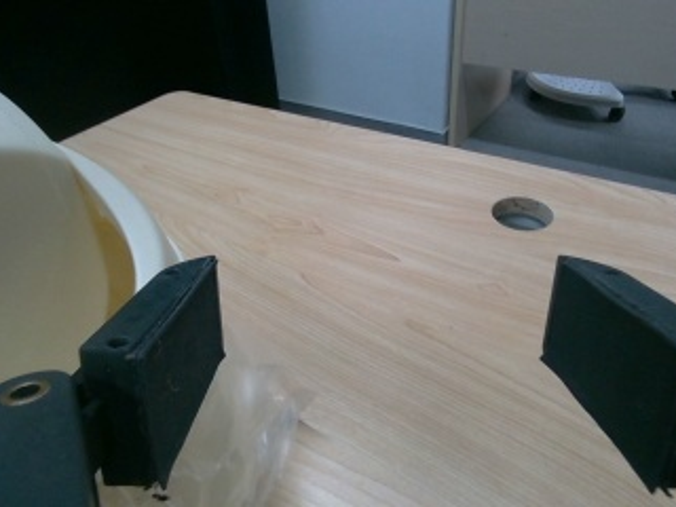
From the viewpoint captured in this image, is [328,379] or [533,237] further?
[533,237]

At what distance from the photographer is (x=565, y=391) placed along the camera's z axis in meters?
0.254

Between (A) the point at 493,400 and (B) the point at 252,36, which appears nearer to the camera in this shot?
(A) the point at 493,400

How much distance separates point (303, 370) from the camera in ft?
0.927

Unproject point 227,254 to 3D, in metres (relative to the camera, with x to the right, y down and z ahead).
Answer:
(-0.090, 0.001, 0.377)

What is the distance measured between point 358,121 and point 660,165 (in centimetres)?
103.1

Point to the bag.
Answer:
(239,427)

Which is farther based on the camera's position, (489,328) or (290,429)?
(489,328)

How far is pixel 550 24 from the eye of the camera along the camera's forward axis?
123.8 centimetres

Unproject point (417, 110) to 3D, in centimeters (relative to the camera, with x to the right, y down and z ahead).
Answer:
(28.2, -50.5, 162.3)

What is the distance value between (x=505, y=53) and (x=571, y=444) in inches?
54.16

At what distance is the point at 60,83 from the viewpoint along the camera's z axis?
1310 mm

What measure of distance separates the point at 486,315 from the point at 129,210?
0.232m

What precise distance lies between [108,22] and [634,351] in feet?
5.379

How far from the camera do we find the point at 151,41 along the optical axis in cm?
148.3

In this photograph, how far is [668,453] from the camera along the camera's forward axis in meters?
0.066

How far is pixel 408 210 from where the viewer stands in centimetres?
40.0

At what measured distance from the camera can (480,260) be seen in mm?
342
